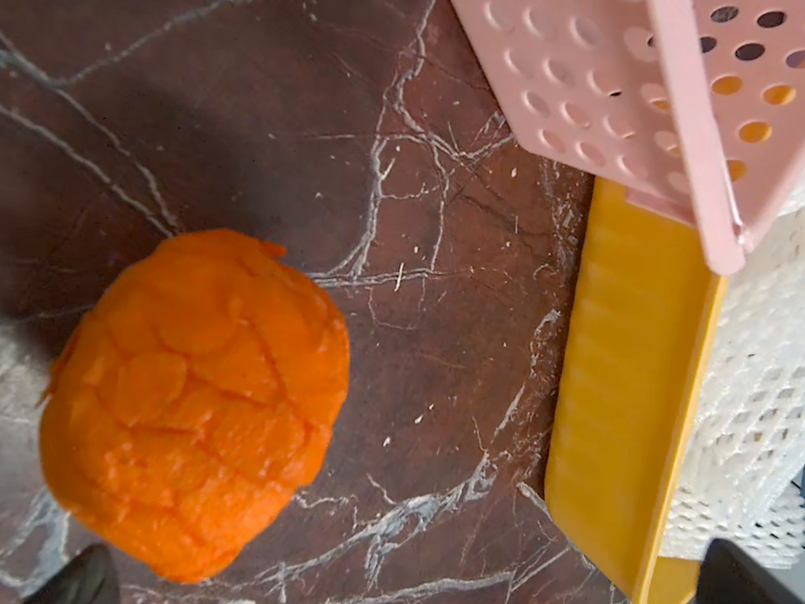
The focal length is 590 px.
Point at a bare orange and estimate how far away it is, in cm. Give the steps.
Pixel: (196, 403)
Edges: (97, 304), (293, 496)
Size in pixels = sqrt((293 - 97)**2 + (496 - 304)**2) = 274 px
True size ~ 4.9 cm
Distance = focal length * true size / size in pixels = 590 * 4.9 / 274 = 10.6 cm
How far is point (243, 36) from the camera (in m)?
0.140
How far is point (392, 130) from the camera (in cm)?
17.6
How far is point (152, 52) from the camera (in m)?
0.128
